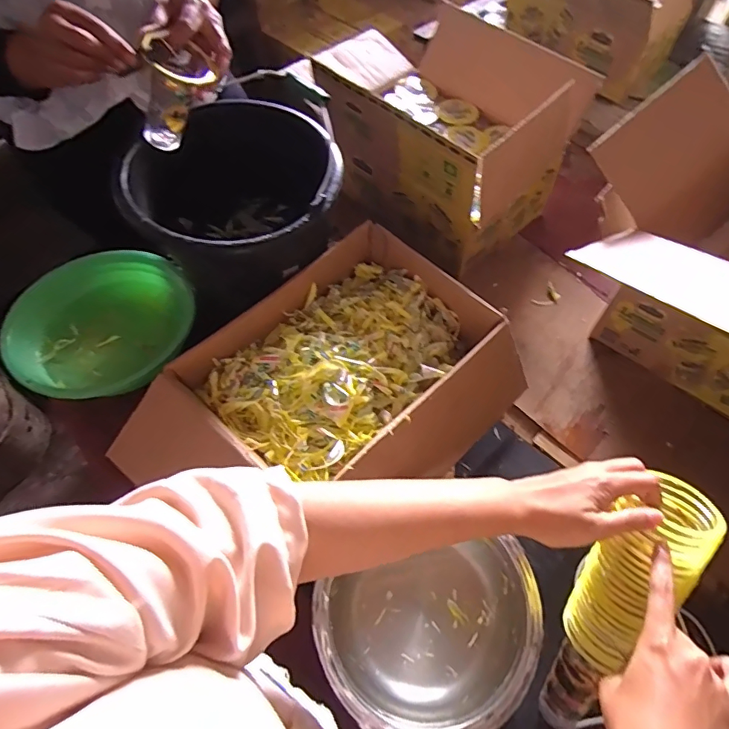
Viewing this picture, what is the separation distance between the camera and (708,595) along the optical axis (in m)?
0.56

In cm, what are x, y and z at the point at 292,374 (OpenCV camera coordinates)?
(-8.5, 1.1, 58.9)

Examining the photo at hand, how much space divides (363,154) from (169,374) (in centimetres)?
46.3

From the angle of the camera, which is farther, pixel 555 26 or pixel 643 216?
pixel 555 26

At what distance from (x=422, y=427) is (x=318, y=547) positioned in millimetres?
252

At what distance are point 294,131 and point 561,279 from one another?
1.610 feet

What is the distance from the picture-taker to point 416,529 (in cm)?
34.8

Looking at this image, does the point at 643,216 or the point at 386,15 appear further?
the point at 386,15

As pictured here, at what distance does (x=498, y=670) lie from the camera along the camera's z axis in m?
0.50

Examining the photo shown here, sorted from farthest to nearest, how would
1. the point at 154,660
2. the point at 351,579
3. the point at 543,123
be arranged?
the point at 543,123 > the point at 351,579 > the point at 154,660

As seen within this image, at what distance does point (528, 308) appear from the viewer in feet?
2.48

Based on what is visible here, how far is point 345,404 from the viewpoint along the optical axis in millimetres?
558

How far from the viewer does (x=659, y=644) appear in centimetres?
30.6

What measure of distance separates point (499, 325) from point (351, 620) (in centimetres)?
37.7

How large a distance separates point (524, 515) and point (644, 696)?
122mm

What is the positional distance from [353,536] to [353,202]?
27.90 inches

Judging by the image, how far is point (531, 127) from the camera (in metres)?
0.64

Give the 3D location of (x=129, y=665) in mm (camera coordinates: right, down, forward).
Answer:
(-99, 128, 219)

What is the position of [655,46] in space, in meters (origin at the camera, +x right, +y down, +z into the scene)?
(0.612, -0.670, 0.937)

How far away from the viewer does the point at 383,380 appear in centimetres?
59.4

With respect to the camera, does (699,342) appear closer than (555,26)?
Yes

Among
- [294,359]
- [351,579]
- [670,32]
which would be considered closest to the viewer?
[351,579]

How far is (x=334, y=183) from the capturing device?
1.916 ft
